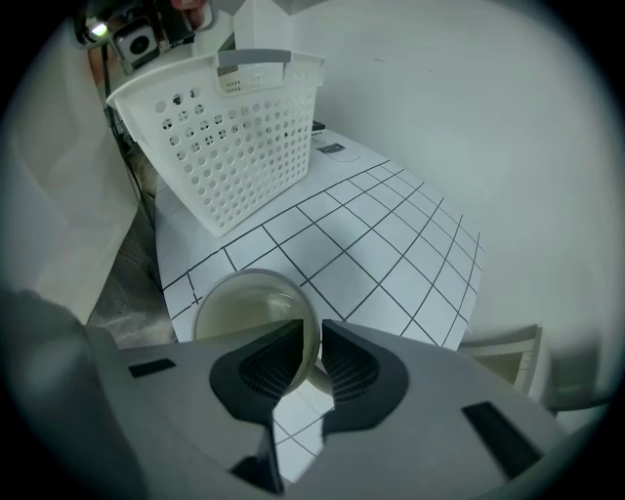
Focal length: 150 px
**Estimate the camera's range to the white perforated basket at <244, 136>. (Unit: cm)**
13.6 centimeters

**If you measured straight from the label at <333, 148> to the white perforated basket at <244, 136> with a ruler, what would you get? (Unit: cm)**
32.4 centimeters

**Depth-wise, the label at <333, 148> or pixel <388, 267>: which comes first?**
Pixel <388, 267>

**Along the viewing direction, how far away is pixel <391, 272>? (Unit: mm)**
199 millimeters

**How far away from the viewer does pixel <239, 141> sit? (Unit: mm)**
136 millimeters

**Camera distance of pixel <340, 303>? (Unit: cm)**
17.7 centimeters

